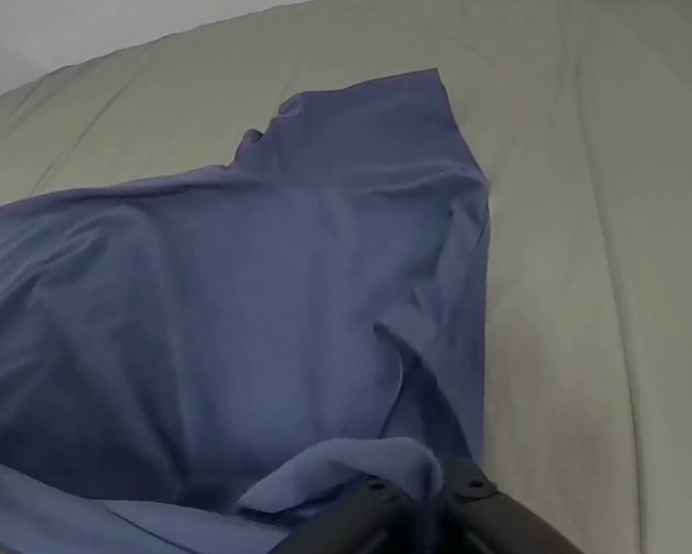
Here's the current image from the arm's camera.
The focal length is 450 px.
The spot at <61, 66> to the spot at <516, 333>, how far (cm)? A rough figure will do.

140 cm

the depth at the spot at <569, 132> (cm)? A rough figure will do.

35 cm

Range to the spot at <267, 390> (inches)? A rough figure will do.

10 in

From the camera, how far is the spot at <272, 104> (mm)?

488 mm

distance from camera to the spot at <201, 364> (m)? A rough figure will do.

0.28 m

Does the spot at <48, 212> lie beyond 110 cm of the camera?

no

